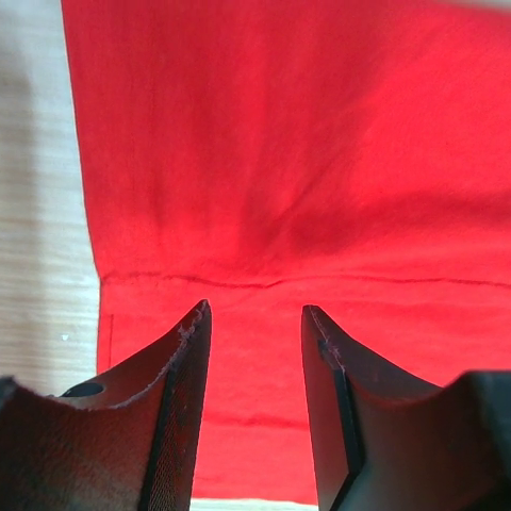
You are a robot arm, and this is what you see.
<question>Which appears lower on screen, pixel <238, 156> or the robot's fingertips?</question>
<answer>In the image, the robot's fingertips appear lower than pixel <238, 156>.</answer>
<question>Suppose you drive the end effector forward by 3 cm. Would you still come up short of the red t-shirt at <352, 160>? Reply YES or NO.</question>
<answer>YES</answer>
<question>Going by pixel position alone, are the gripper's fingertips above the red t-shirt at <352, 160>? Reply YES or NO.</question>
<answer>NO.</answer>
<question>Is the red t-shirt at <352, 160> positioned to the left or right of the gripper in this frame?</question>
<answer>The answer is right.</answer>
